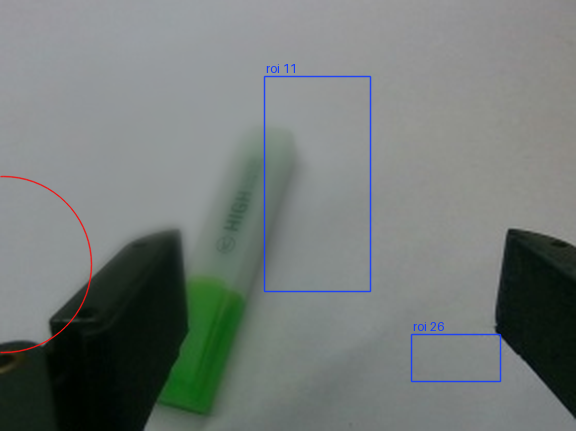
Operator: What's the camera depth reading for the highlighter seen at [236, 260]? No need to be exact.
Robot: roughly 17 cm
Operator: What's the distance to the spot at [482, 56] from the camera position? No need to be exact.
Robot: roughly 25 cm
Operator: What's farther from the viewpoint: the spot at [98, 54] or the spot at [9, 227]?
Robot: the spot at [98, 54]
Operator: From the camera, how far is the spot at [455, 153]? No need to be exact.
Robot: roughly 21 cm
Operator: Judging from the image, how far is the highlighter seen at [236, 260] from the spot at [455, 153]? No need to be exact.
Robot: roughly 11 cm
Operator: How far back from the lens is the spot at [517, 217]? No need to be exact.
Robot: roughly 18 cm
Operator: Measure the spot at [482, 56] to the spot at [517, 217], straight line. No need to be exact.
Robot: roughly 11 cm
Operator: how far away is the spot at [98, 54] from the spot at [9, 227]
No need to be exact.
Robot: roughly 13 cm
